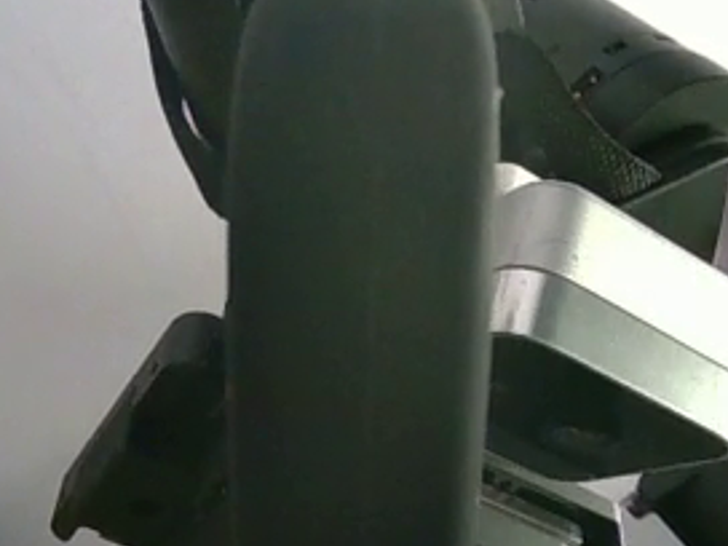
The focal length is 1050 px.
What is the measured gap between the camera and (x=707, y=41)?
701 millimetres

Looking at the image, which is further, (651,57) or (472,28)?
(651,57)

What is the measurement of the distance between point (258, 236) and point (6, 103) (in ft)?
2.05

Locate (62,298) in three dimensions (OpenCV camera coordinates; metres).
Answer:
(-0.195, 0.017, 0.677)

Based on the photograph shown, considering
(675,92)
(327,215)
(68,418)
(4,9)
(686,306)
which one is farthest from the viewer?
(68,418)

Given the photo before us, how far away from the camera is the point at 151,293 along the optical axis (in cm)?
68.9

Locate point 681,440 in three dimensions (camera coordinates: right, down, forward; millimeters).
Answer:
(44, 23, 144)

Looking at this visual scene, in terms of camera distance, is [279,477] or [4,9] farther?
[4,9]

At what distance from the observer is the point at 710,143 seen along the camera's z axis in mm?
269

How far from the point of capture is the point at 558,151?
264 mm

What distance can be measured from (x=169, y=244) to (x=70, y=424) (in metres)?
0.14

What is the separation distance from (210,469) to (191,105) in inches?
3.23

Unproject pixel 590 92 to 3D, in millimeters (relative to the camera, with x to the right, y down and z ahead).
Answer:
(56, -44, 273)

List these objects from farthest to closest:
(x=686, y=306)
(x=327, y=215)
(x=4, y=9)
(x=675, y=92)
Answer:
(x=4, y=9), (x=675, y=92), (x=686, y=306), (x=327, y=215)

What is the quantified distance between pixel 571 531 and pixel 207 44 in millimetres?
120

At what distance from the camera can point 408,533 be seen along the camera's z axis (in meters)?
0.06

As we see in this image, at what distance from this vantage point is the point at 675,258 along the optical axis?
5.68 inches

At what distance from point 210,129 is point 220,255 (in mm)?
468

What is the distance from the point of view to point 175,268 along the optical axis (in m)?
0.69

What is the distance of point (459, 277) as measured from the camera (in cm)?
5.7

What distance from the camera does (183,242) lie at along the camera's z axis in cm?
68.5

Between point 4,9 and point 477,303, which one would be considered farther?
point 4,9
